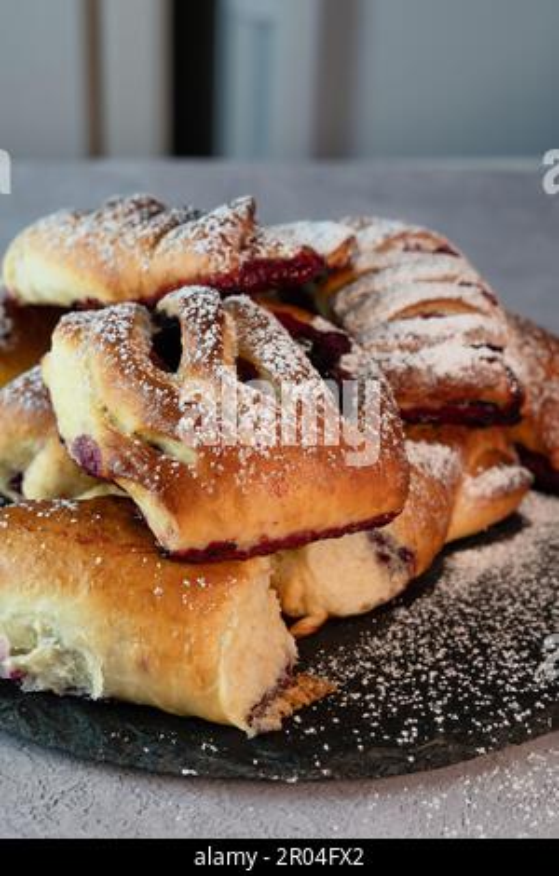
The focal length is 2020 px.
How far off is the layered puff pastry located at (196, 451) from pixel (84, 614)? About 0.054m.
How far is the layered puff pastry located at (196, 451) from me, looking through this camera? About 0.540m.
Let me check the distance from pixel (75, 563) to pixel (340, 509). About 0.074m.
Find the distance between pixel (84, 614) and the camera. About 0.546m.
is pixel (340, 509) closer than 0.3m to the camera No.
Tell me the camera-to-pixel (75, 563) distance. About 0.552m.
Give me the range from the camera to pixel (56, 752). About 0.537m.
